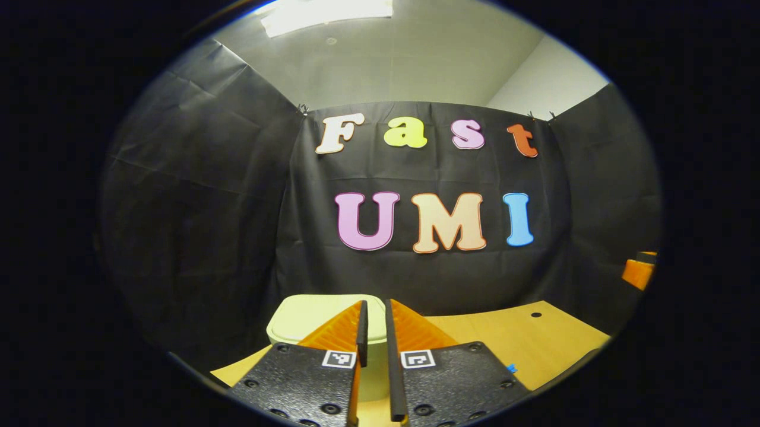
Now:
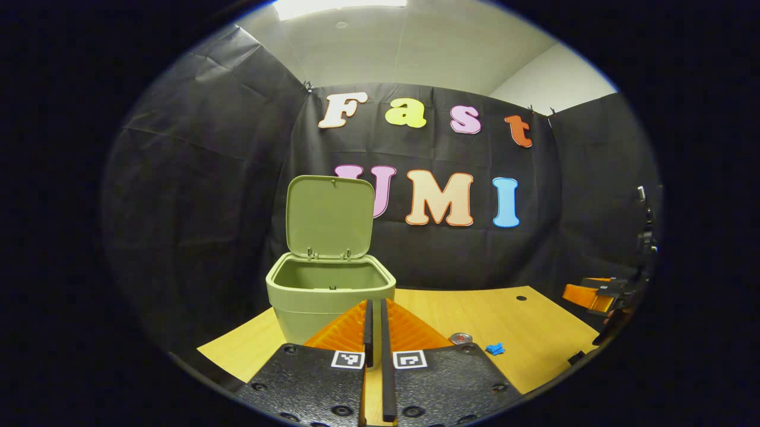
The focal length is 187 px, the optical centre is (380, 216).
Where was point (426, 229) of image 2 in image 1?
[436, 256]
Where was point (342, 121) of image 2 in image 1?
[340, 145]
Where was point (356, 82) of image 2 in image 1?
[352, 102]
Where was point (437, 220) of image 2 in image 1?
[447, 246]
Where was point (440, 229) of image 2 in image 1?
[451, 255]
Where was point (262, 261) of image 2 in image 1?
[268, 291]
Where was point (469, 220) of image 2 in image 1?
[481, 243]
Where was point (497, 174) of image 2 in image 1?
[506, 189]
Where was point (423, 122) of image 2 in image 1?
[423, 141]
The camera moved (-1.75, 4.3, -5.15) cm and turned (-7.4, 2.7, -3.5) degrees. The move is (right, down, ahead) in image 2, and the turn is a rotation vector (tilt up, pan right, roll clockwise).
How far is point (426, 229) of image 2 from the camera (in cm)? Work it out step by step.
Match in image 1: (436, 256)
Lens distortion: too large to triangulate
Estimated depth ≈ 88.0 cm
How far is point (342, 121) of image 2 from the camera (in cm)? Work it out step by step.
Match in image 1: (340, 145)
Lens distortion: too large to triangulate
Estimated depth ≈ 88.6 cm
